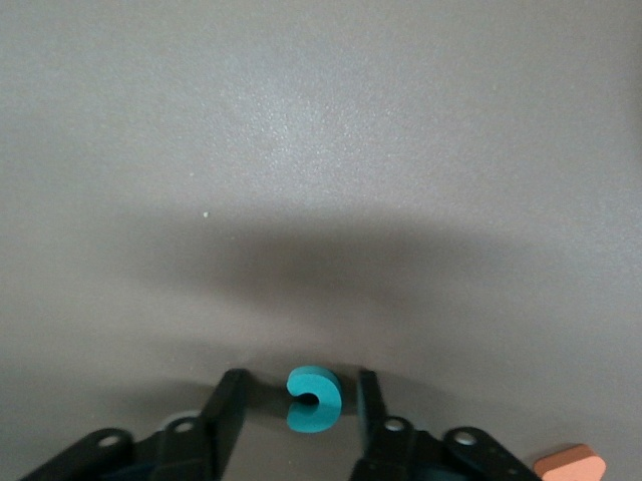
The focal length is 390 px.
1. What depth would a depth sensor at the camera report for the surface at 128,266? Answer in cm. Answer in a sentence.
In camera coordinates, the surface at 128,266 has a depth of 14.9 cm.
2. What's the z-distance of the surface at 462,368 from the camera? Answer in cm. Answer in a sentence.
The camera is separated from the surface at 462,368 by 15.4 cm.
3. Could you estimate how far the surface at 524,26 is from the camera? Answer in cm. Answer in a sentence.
The distance from the camera to the surface at 524,26 is 13.7 cm.
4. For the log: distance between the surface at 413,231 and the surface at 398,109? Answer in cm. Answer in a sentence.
Going straight from the surface at 413,231 to the surface at 398,109 covers 4.5 cm.
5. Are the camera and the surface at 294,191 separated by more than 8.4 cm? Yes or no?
Yes.
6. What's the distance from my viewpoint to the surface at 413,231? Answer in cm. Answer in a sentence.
The surface at 413,231 has a depth from the camera of 14.7 cm.
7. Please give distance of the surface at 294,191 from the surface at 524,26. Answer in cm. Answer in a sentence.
The actual distance between the surface at 294,191 and the surface at 524,26 is close to 10.1 cm.
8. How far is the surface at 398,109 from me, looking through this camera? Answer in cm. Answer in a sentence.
Measured from the camera, the surface at 398,109 is 14.1 cm away.
